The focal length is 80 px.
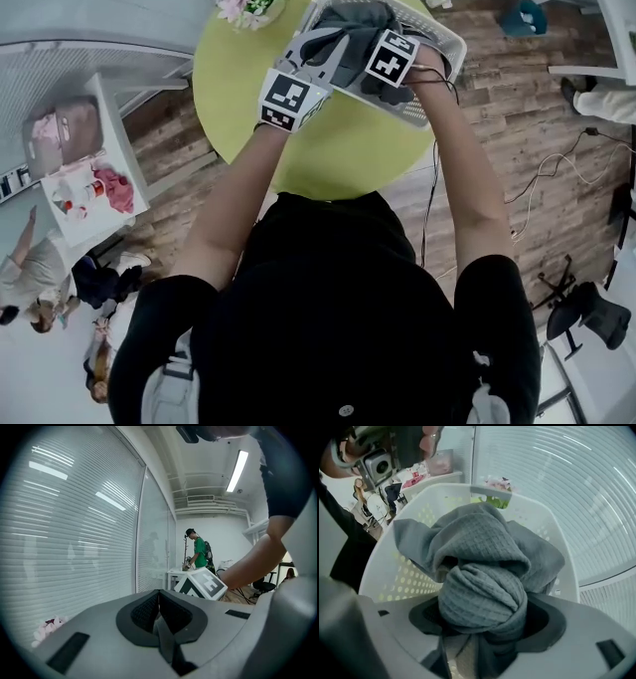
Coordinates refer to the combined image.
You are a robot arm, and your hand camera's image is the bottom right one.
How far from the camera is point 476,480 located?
0.573 m

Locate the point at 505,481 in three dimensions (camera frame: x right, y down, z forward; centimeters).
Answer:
(10.0, -26.8, 24.1)

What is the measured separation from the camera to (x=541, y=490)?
0.249 metres

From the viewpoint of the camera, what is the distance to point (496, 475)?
1.281 ft

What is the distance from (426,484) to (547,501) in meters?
0.882

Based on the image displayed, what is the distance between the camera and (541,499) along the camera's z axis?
271 mm

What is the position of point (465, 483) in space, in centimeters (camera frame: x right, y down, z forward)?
(-13.4, -71.4, 70.5)

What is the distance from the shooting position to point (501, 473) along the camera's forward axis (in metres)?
0.357

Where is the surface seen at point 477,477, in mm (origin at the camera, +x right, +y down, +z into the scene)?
(-12, -619, 540)

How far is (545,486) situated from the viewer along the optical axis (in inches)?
8.78

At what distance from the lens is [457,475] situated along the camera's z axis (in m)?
0.617

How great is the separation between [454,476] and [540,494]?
30.39 inches

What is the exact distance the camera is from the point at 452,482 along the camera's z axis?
660 millimetres

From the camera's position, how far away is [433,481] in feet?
1.801
